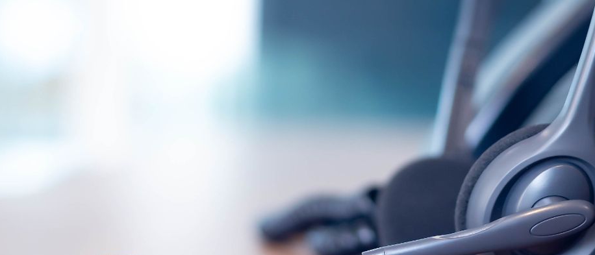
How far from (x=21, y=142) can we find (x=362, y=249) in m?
1.64

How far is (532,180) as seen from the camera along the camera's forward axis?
34cm

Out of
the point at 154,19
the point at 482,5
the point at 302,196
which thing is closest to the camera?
the point at 482,5

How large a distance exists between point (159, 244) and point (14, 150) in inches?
59.3

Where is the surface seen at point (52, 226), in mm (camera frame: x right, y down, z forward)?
(-195, 78, 690)

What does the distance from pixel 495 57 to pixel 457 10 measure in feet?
18.4

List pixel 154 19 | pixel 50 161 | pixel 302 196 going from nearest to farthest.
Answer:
pixel 302 196
pixel 50 161
pixel 154 19

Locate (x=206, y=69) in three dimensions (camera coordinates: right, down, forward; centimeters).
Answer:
(-51, -33, 477)

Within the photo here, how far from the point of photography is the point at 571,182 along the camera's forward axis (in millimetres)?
331

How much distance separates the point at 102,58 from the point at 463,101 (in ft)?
4.90

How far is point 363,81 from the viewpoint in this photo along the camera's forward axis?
5.95 meters

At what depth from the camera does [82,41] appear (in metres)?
1.90

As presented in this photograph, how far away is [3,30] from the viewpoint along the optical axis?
74.4 inches

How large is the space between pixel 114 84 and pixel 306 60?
440 cm

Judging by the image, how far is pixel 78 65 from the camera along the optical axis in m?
1.92

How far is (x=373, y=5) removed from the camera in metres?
6.22

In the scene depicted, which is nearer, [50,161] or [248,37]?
[50,161]

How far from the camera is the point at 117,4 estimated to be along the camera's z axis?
191 cm

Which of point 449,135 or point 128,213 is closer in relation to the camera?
point 449,135

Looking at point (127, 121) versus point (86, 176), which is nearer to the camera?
point (86, 176)

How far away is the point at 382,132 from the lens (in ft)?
11.0

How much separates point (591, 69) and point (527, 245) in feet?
0.26

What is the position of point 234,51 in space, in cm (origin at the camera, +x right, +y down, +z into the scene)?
(-39, -48, 517)
